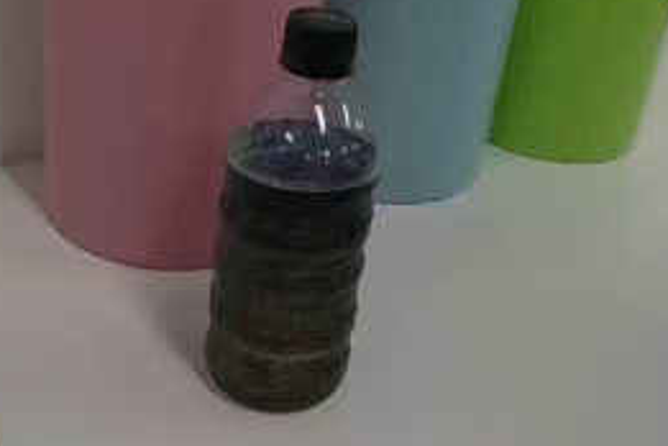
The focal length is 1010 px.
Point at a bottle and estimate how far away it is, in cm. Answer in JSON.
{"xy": [293, 231], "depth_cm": 42.0}
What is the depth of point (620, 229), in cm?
66.3
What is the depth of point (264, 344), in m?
0.445
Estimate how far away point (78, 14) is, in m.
0.505
